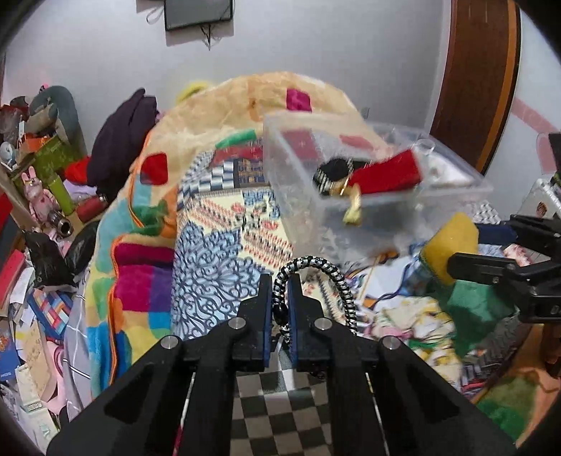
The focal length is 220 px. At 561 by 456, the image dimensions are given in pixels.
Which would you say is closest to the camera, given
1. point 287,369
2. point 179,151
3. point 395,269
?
point 287,369

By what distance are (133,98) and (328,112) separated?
0.74 m

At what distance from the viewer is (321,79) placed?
4.242ft

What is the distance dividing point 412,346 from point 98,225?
2.092 feet

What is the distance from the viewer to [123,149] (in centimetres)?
51.1

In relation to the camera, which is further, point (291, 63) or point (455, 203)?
point (291, 63)

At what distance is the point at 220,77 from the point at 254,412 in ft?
5.00

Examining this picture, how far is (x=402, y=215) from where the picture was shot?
0.15 metres

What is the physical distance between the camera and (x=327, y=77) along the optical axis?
4.230 ft

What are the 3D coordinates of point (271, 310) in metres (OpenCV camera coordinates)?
(-0.004, 0.037, 0.095)

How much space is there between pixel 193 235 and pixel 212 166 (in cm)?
18.2

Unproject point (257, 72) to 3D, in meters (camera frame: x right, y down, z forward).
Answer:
(-0.150, -1.004, 1.163)

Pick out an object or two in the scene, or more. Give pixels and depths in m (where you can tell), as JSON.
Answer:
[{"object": "colourful blanket", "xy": [138, 273], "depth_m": 0.323}, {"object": "wooden door", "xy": [478, 76]}, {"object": "dark purple garment", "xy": [124, 137], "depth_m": 0.510}, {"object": "black-and-white braided cord", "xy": [319, 266]}, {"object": "patterned bedsheet", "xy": [213, 252], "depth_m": 0.188}]

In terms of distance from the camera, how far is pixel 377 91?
56.31 inches

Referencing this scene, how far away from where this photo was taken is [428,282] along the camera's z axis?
16.8cm

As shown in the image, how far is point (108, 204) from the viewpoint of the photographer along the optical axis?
573 millimetres

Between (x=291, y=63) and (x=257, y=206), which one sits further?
(x=291, y=63)

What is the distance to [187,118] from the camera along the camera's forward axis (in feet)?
1.84
